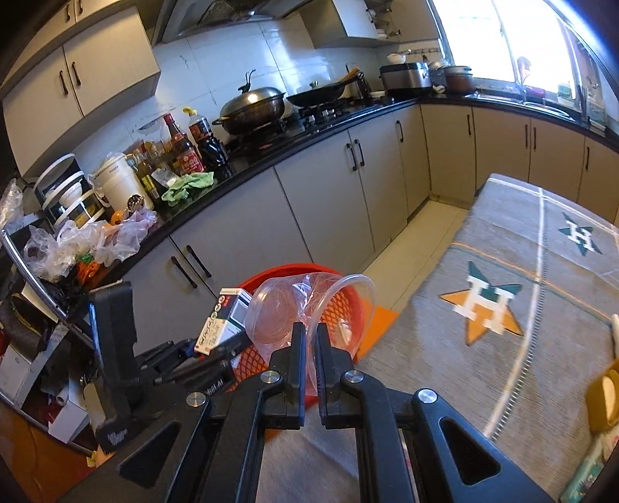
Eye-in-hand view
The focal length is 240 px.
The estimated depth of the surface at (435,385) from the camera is one hundred sixty-one millimetres.
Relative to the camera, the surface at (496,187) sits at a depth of three hundred twenty-one millimetres.
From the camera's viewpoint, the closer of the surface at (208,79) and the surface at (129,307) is the surface at (129,307).
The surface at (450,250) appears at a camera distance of two hundred sixty-one millimetres.
